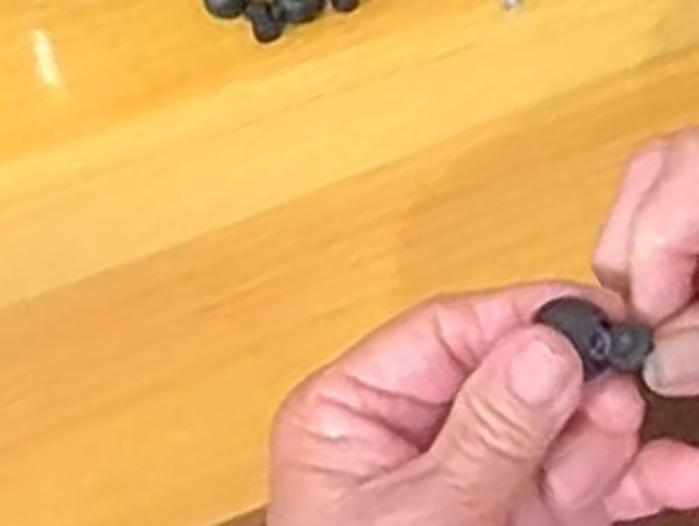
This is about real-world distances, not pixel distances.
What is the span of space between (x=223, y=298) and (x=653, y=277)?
0.198 metres

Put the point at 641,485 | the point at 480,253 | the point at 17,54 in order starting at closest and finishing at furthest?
the point at 641,485 < the point at 480,253 < the point at 17,54

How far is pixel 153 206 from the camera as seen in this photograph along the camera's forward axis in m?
0.461

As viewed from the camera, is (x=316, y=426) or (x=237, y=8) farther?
(x=237, y=8)

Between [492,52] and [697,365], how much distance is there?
0.710ft

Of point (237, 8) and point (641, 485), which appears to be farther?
point (237, 8)

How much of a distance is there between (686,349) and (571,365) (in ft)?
0.091

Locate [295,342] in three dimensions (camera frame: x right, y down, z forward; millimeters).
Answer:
(-17, 25, 439)

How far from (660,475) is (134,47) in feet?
0.916

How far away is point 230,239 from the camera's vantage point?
456mm

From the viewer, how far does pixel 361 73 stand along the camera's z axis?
47.8cm

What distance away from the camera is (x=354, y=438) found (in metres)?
0.293

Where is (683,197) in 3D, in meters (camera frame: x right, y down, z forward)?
(0.067, -0.013, 0.267)

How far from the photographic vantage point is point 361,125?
0.469 metres

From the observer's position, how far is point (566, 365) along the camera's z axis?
0.886 ft

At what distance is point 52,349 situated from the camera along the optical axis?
43.7cm

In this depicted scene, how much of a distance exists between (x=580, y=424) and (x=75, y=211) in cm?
22.8

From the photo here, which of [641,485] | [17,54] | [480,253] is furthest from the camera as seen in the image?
[17,54]

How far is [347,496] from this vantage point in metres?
0.283

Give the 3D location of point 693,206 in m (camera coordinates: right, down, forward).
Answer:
(0.068, -0.011, 0.267)

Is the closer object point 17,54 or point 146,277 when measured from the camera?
point 146,277

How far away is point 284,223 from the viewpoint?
457 mm

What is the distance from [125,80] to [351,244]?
0.104 metres
